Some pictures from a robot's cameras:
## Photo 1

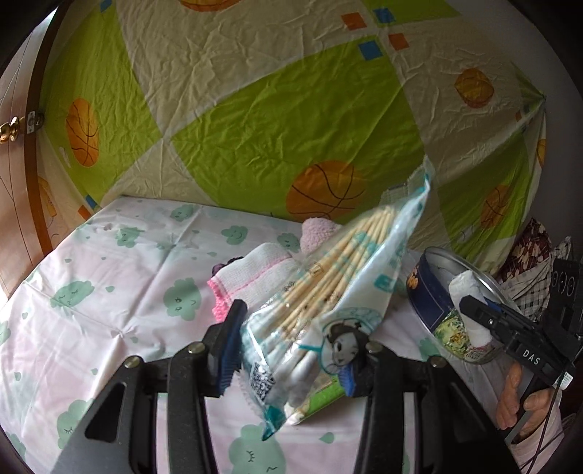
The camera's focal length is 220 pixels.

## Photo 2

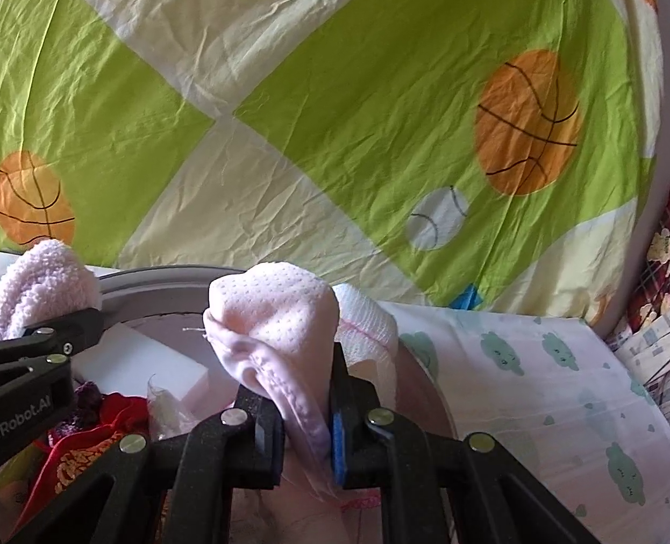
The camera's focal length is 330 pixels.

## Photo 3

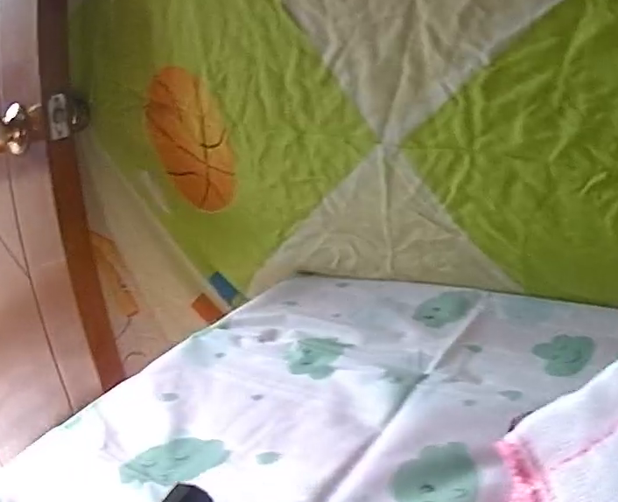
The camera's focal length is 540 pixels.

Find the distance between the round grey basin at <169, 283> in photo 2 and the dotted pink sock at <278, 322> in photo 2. 169 mm
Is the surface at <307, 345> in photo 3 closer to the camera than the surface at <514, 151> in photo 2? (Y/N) N
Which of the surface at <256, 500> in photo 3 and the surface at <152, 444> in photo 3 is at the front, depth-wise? the surface at <256, 500> in photo 3
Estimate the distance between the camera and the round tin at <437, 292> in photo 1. 271 mm
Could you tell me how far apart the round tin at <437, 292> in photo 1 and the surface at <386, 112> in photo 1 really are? 315 mm
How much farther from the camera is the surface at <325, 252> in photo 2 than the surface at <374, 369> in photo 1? 269 mm
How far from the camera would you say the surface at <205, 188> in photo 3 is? 601 mm
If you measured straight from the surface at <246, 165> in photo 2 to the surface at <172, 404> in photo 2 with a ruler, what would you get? 225 mm
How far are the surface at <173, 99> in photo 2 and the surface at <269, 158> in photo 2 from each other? 105 mm
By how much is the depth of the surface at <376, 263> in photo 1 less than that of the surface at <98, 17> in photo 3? 500 mm
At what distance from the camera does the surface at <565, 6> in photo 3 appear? 327 mm
